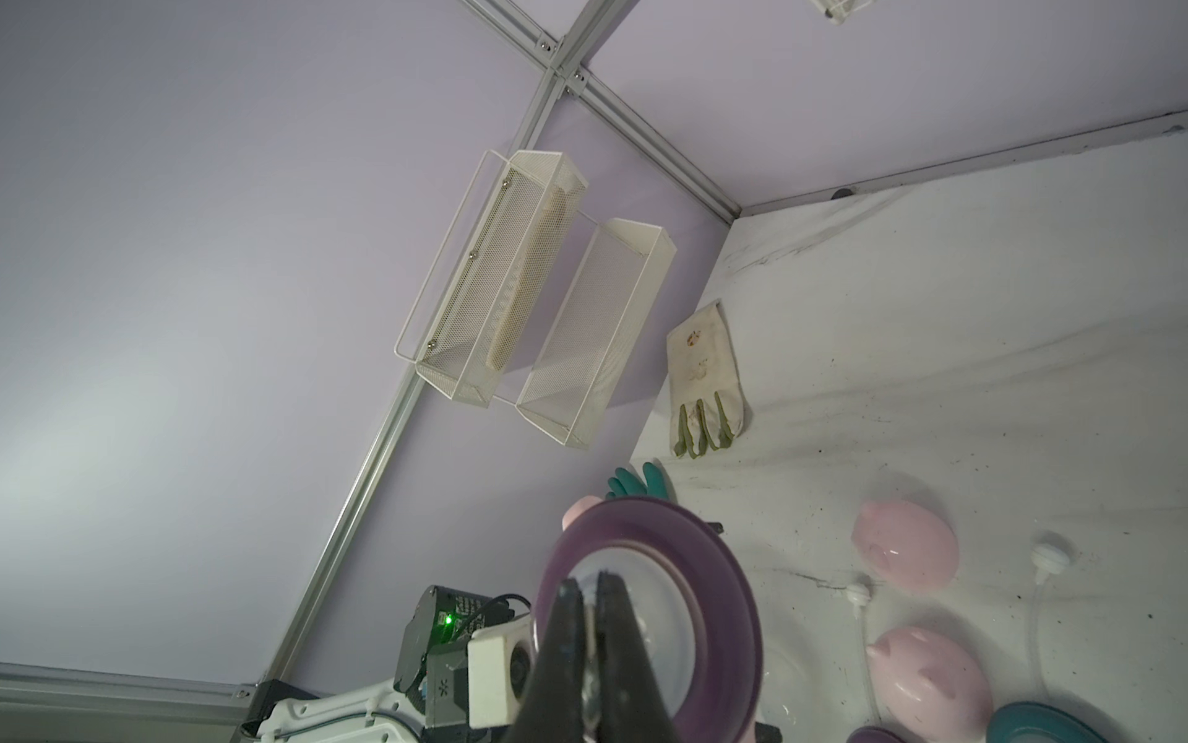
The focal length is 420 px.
Prompt: how big is the cream glove lengthwise
Response: 0.237 metres

